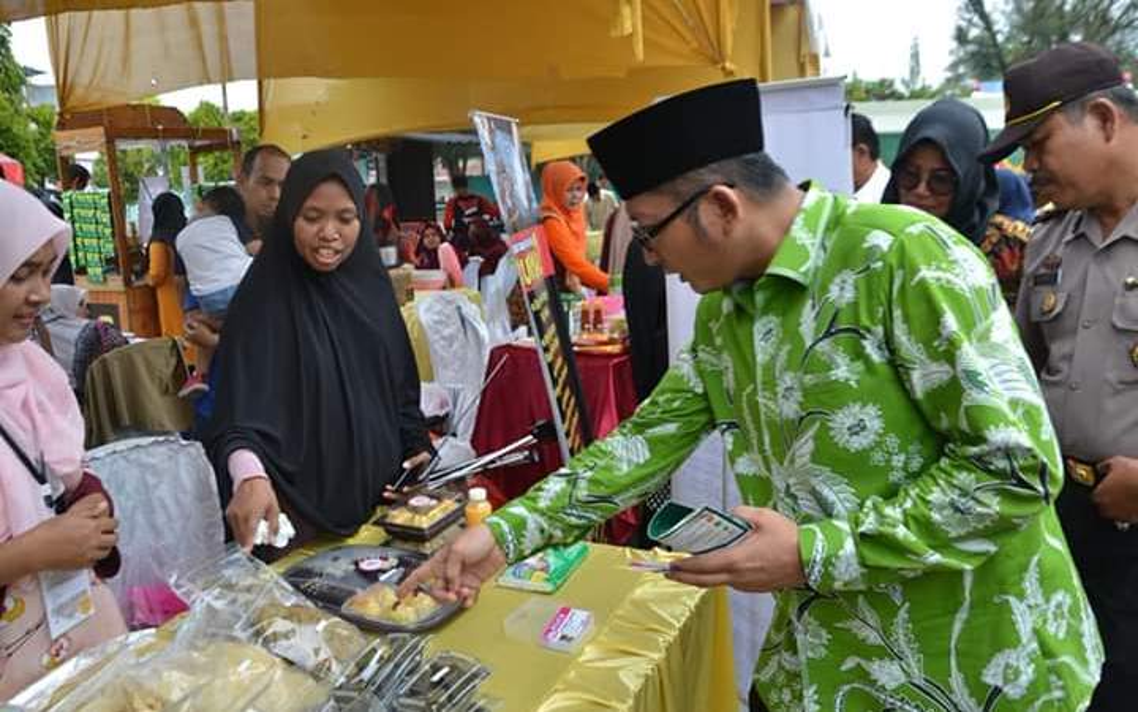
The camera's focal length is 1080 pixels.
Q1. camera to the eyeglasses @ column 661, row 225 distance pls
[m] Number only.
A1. 1.45

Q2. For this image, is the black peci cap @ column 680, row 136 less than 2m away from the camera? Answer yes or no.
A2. yes

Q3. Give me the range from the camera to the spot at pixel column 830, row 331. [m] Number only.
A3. 1.39

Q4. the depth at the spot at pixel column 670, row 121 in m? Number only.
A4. 1.41

